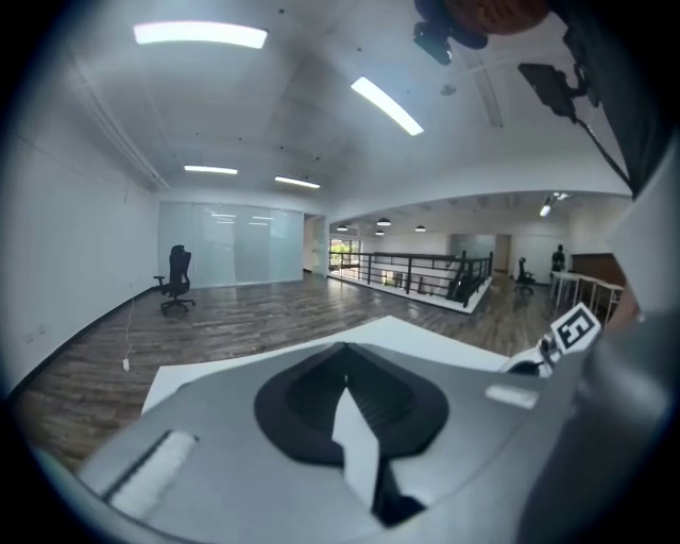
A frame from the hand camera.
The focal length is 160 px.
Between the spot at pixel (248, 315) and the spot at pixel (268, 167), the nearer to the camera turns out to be the spot at pixel (248, 315).
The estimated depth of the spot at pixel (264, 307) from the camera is 2.54 m.
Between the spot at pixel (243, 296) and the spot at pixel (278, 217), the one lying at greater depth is the spot at pixel (278, 217).
